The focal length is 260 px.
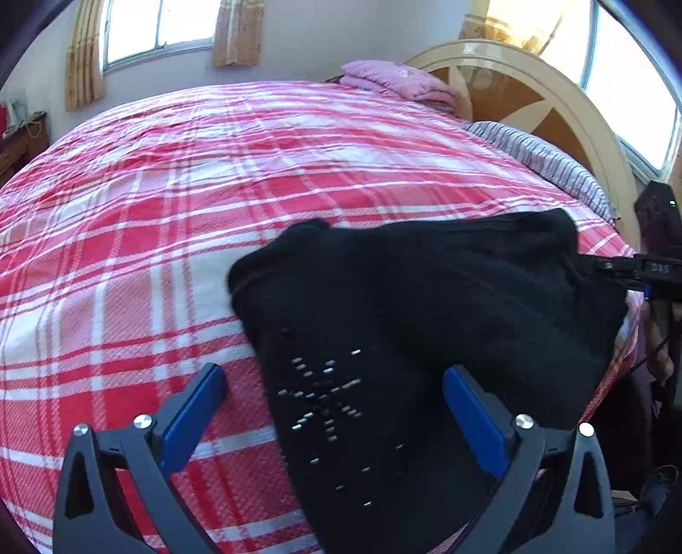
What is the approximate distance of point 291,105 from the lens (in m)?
0.469

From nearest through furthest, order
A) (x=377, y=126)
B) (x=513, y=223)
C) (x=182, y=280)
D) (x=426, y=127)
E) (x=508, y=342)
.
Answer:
(x=508, y=342)
(x=182, y=280)
(x=513, y=223)
(x=377, y=126)
(x=426, y=127)

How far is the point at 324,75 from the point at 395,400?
8.014 feet

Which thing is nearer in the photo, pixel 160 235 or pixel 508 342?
pixel 508 342

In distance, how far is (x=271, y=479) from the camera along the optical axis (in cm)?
8.5

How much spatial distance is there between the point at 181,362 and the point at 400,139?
0.445 m

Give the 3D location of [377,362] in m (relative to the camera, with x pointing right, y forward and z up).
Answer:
(0.019, 0.105, -0.030)

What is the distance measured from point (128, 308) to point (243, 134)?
30.1 centimetres

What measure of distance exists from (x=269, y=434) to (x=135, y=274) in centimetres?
12.0

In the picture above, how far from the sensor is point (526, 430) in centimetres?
5.5

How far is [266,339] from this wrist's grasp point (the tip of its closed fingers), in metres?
0.039

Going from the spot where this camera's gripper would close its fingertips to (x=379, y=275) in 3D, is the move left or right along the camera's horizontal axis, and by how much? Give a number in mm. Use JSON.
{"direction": "right", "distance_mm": 23}

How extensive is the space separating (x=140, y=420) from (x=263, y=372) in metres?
0.055

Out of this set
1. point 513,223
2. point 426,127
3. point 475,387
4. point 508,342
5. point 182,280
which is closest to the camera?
point 475,387

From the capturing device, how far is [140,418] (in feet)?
0.200

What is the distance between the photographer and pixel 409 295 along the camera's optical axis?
0.392ft

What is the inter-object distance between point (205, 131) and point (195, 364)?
14.28 inches

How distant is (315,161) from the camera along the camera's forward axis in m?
0.254

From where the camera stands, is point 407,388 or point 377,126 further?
point 377,126

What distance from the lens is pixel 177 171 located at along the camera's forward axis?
0.213 metres

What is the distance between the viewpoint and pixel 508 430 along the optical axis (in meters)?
0.059

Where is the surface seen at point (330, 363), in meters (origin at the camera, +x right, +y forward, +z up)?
(-0.001, 0.102, -0.029)

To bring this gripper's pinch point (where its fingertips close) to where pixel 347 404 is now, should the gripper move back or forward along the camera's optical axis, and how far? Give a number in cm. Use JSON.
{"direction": "back", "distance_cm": 3.7}

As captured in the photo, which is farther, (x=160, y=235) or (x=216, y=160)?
(x=216, y=160)

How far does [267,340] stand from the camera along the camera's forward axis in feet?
0.351

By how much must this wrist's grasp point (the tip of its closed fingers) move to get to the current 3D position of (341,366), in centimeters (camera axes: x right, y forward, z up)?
(0.4, -2.9, 0.4)

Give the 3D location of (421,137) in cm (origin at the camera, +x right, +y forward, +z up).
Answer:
(18.1, 44.2, 31.2)
